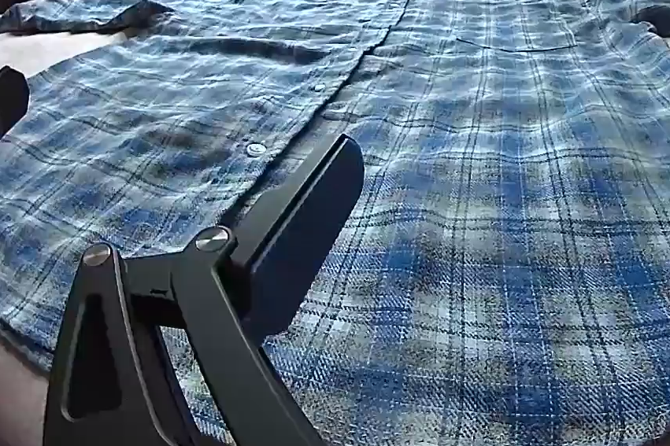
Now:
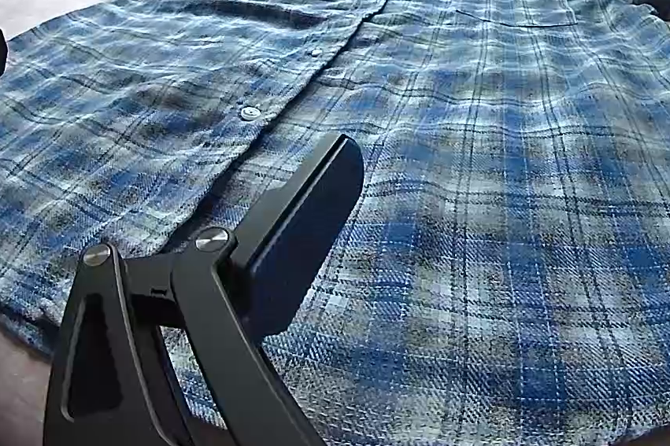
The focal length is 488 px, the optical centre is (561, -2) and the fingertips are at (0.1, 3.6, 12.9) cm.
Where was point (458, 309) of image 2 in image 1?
[455, 331]
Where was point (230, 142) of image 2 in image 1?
[237, 179]
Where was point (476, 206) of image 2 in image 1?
[474, 232]
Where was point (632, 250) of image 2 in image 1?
[627, 269]
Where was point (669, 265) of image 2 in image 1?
[663, 282]
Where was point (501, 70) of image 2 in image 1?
[500, 96]
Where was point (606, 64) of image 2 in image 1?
[603, 85]
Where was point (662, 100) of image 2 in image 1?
[659, 118]
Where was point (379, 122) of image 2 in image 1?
[380, 153]
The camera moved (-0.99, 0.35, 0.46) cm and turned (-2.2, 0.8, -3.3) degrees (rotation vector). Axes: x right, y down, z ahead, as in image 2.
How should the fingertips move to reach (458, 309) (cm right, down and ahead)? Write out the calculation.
In image 1: (455, 331)
Lens distortion: too large to triangulate
Depth ≈ 12.5 cm
Right of the camera ≈ -3.2 cm
Down from the camera ≈ 9.6 cm
Offset = (right, down, depth) - fingertips = (-3.2, 9.6, 12.5) - (0.1, 3.6, 12.9) = (-3.3, 6.0, -0.4) cm
Between the fingers? no
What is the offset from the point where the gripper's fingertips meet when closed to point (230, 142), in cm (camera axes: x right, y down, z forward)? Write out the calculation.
In image 1: (237, 179)
Lens distortion: too large to triangulate
Depth ≈ 18.6 cm
Right of the camera ≈ -15.8 cm
Down from the camera ≈ 6.9 cm
Offset = (right, down, depth) - fingertips = (-15.8, 6.9, 18.6) - (0.1, 3.6, 12.9) = (-15.9, 3.3, 5.7) cm
Between the fingers? no
